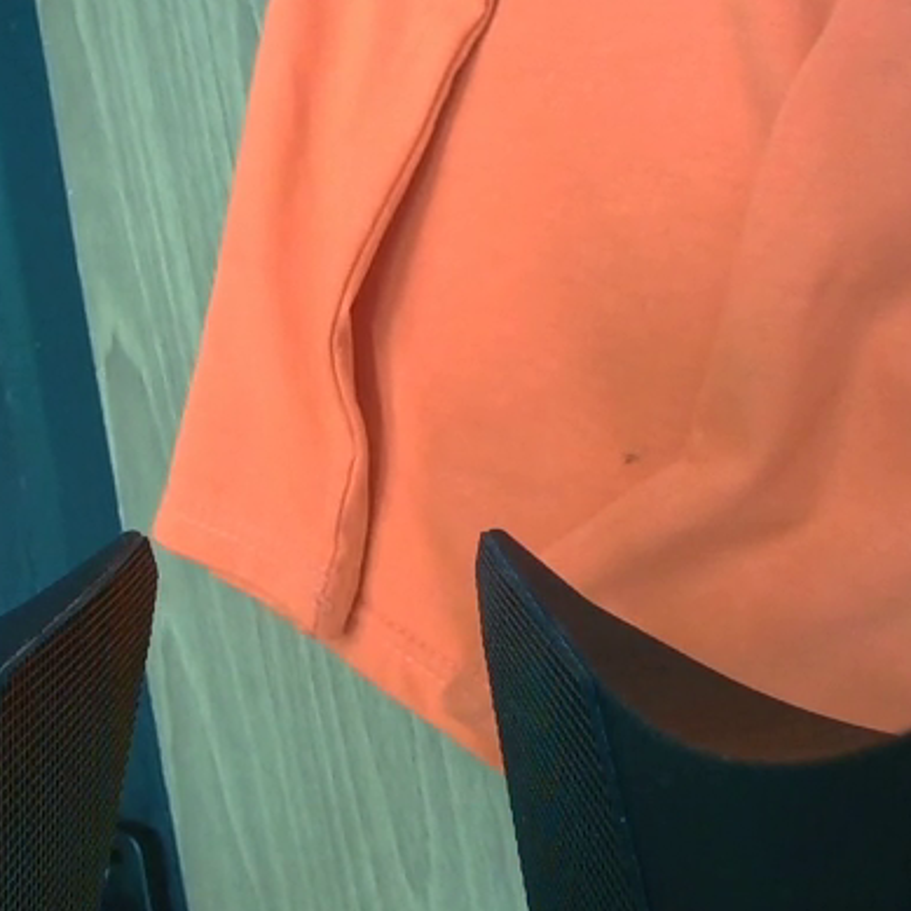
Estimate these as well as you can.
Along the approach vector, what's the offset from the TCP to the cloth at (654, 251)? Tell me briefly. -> Roughly 79 millimeters ahead of the tips.
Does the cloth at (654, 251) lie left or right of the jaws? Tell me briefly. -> Right, that's it.
